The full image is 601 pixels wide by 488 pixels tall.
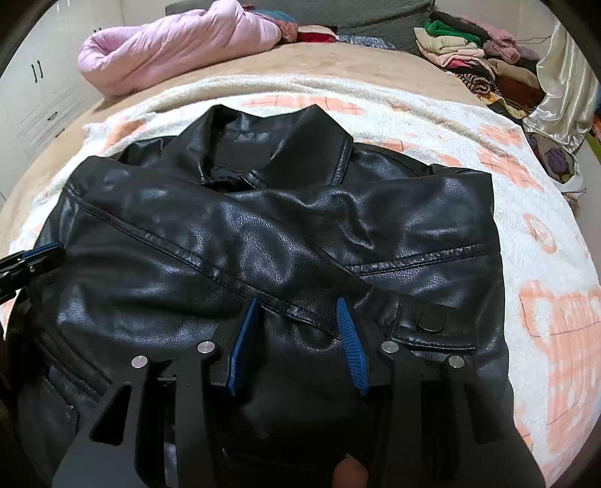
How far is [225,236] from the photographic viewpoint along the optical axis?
0.117 metres

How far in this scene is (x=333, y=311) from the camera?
105mm

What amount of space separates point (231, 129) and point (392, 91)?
0.359 meters

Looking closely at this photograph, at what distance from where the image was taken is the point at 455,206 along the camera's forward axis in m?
0.124

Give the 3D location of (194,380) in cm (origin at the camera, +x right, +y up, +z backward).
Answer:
(-3.0, -3.9, -5.4)

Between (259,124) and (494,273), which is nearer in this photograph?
(494,273)

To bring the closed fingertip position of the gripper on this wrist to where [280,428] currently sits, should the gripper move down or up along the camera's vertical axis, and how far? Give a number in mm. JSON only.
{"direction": "down", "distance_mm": 32}

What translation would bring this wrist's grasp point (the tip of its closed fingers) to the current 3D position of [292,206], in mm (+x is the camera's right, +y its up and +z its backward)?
(-5, 59, -2)

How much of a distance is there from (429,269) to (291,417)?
0.103 m

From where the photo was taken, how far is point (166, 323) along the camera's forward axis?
3.91 inches

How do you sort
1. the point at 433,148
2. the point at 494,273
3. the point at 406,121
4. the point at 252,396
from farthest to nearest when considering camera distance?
the point at 406,121
the point at 433,148
the point at 494,273
the point at 252,396

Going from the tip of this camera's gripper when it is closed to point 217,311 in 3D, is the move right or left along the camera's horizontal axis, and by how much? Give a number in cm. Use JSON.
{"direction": "left", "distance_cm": 4.1}

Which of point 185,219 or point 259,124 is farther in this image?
point 259,124

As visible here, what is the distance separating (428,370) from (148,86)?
1070mm

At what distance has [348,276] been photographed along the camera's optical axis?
111 millimetres

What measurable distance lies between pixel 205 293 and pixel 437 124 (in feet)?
1.245

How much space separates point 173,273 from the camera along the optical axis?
0.109 metres

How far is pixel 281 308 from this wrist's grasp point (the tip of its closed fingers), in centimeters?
2.7

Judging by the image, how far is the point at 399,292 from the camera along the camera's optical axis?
4.31 inches

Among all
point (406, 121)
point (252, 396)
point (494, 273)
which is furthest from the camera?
point (406, 121)

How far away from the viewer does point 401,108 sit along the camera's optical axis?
0.299 meters

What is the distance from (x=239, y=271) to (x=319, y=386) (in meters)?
0.065

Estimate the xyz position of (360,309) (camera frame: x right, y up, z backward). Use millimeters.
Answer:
(30, -30, -107)

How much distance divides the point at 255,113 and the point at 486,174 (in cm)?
28.5

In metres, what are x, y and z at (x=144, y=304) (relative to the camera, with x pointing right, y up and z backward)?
(-0.083, -0.031, -0.101)

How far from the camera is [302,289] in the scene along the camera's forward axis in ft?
0.351

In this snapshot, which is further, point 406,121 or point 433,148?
point 406,121
